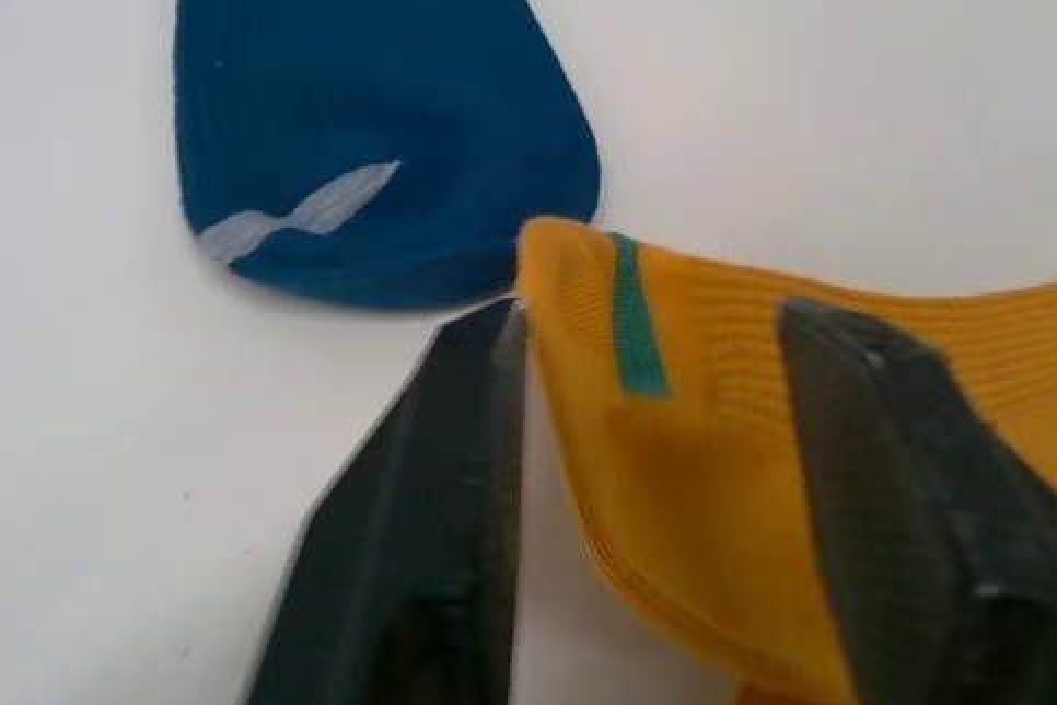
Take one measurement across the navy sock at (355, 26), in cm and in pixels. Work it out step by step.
Actual size: about 7.6 cm
Edge pixels: (177, 52), (523, 2)
Size in the image = sqrt((523 - 177)^2 + (52 - 2)^2) = 350 px
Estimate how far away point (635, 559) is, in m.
0.102
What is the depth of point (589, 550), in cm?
11.3
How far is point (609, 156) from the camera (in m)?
0.178
